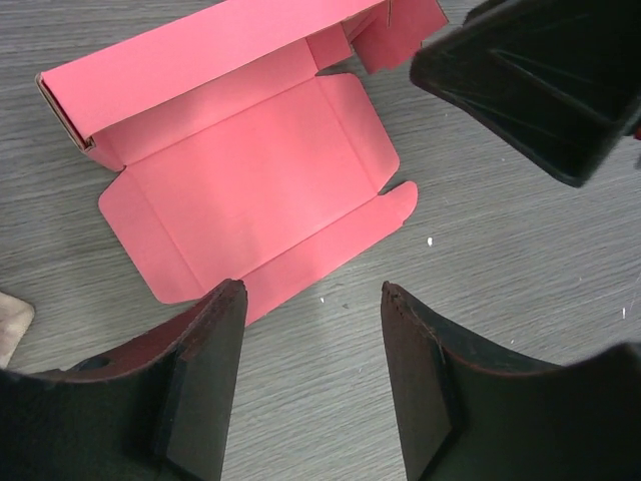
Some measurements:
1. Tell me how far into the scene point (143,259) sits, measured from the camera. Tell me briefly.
About 7.9 inches.
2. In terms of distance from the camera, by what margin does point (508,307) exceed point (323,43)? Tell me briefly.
It's 2.2 inches deeper.
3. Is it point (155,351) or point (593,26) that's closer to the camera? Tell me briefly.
Point (155,351) is nearer.
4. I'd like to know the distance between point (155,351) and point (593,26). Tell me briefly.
Close to 5.6 inches.
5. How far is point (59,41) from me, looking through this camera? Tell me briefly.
That's 7.5 inches.
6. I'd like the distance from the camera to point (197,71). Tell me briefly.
Estimated at 5.1 inches.
